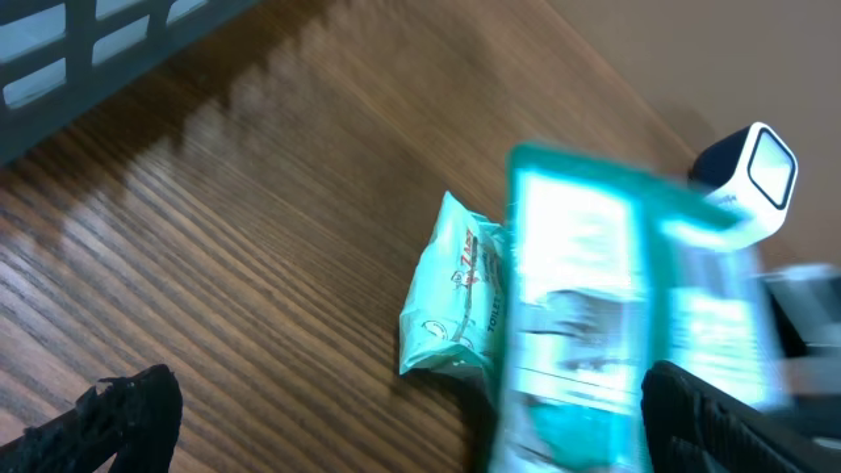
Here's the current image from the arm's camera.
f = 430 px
How far to go forward till I'm level with the teal packet at (454, 309)?
Options: 10.4 centimetres | 3.1 centimetres | 19.1 centimetres | 5.7 centimetres
10.4 centimetres
Is the teal packet at (454, 309) found on the right side of the jaws from the camera's view?
Options: No | Yes
Yes
